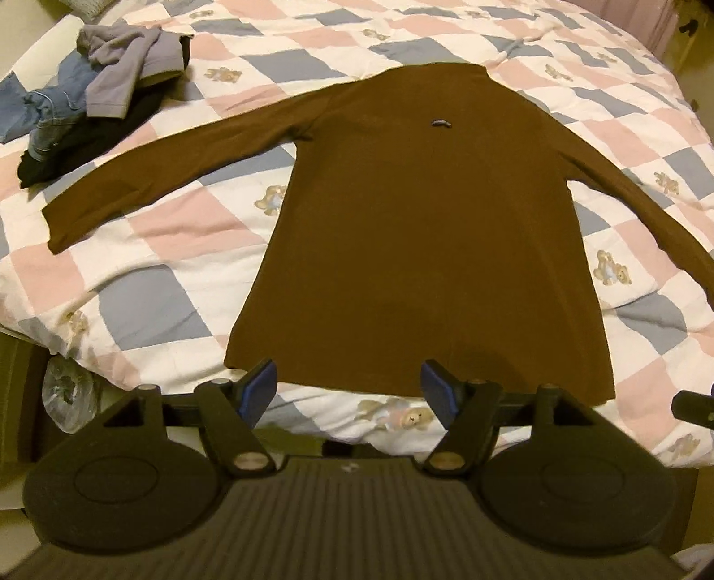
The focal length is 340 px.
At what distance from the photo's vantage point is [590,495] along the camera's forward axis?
4.2cm

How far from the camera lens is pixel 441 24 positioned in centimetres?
59.5

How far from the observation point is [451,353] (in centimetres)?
33.0

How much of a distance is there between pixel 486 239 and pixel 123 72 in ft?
2.089

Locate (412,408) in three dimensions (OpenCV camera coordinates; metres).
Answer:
(0.056, 0.120, 0.318)

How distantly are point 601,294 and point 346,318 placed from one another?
343 mm

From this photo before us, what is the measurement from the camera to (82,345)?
36.6cm

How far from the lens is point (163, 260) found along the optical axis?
39.4 centimetres

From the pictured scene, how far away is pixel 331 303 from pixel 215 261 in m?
0.164

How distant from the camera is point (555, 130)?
0.465 metres

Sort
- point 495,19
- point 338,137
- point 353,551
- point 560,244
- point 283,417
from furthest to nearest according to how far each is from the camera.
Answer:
point 495,19, point 338,137, point 560,244, point 283,417, point 353,551

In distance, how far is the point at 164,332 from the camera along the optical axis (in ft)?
1.171

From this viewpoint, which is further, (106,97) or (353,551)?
(106,97)

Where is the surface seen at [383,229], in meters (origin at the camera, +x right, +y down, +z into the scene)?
(0.032, -0.072, 0.394)

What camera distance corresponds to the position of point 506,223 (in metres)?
0.392

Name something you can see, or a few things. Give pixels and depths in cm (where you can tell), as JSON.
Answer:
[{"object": "clear crumpled bag", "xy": [65, 393]}, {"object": "small tag", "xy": [440, 121], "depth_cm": 46.6}]

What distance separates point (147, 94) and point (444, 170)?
51.9 cm

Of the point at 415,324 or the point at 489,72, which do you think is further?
the point at 489,72
